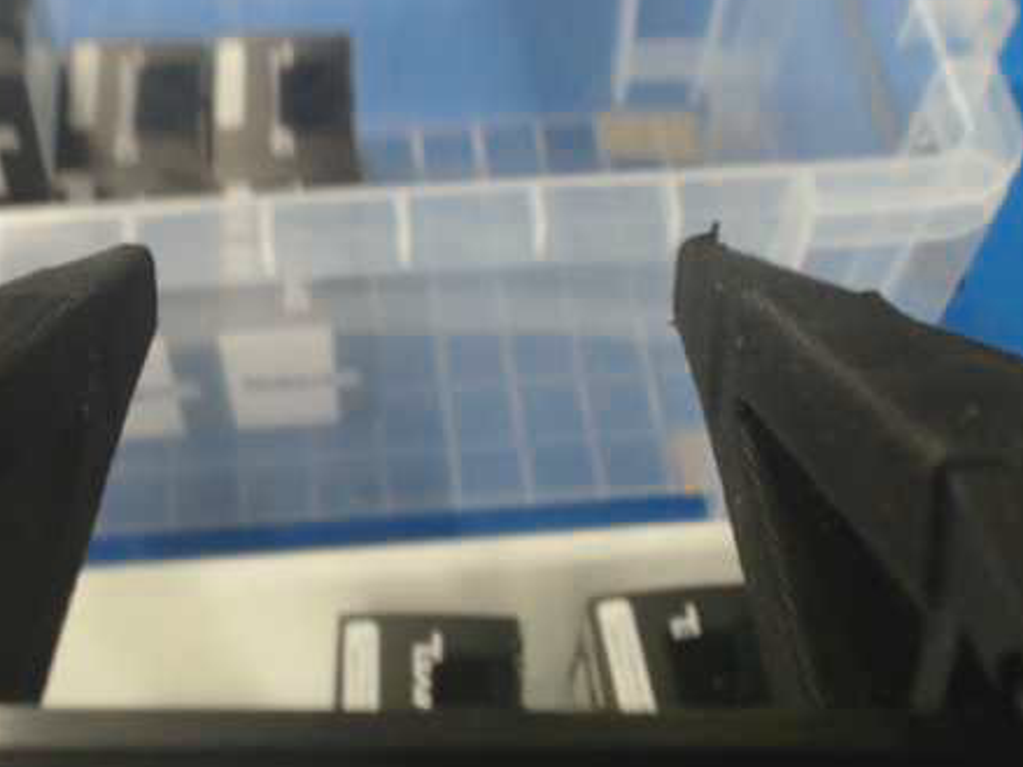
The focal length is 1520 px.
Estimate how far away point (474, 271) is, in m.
0.356
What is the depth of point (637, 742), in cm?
7.3
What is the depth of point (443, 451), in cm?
43.7
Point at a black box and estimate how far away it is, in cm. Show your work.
Location: (429, 665)
Endpoints: (339, 662), (520, 662)
Span in pixels = 520 - 339 = 181 px
Real span: about 4.5 cm
Depth = focal length * real span / span in pixels = 1520 * 4.5 / 181 = 37.8 cm
